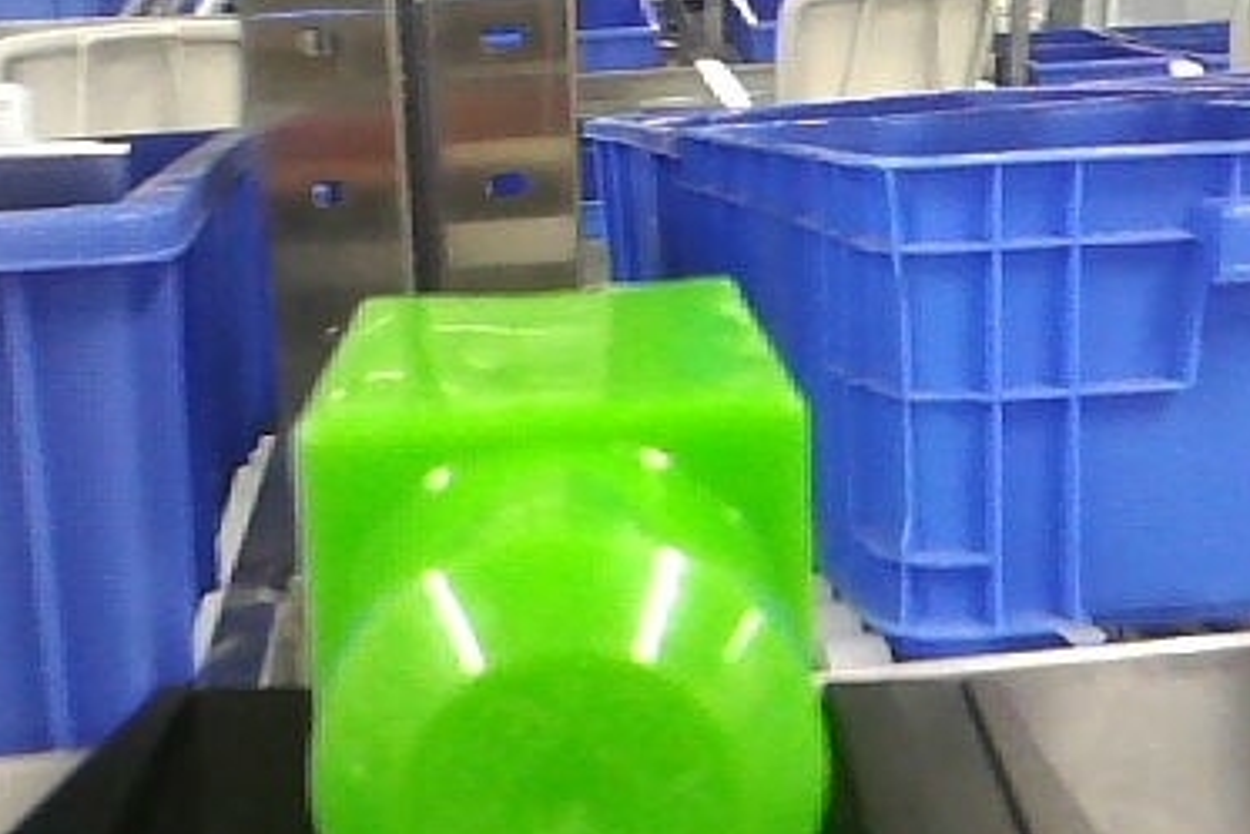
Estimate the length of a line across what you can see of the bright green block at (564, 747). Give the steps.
Physical size ≈ 2.8 cm
Endpoints: (311, 758), (827, 736)
Apparent size = √((827 - 311)² + (758 - 736)²) = 516 px
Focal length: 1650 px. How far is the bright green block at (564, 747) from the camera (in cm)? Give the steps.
Distance = focal length × physical size / apparent size = 1650 × 2.8 / 516 = 9.0 cm
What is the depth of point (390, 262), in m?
0.527
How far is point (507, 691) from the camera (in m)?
0.085
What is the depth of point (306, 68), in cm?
50.7
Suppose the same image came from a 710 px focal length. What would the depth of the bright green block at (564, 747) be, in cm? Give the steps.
Distance = focal length × physical size / apparent size = 710 × 2.8 / 516 = 3.9 cm
